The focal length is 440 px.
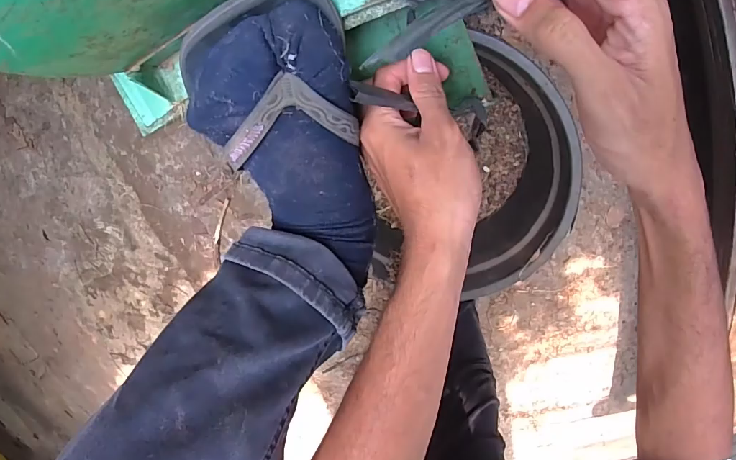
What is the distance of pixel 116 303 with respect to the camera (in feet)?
4.612

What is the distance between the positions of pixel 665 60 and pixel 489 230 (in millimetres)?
906

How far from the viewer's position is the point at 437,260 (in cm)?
26.8

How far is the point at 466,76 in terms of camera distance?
13.28 inches

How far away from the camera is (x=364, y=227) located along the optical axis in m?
0.312

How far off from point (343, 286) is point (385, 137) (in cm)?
10.1

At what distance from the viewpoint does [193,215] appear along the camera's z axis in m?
1.204

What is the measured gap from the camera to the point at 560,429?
1363 mm

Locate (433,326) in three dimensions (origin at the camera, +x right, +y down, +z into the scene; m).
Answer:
(0.042, 0.059, 0.271)

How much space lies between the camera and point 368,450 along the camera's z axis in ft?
0.825

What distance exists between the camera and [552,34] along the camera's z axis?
0.144m

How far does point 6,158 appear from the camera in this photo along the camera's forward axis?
1189mm

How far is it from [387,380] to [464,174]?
0.444 feet

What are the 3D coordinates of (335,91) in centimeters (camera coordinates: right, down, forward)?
(-1.6, -7.9, 24.4)

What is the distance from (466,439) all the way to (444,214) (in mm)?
445

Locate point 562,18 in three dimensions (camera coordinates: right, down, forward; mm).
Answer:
(75, -81, 140)
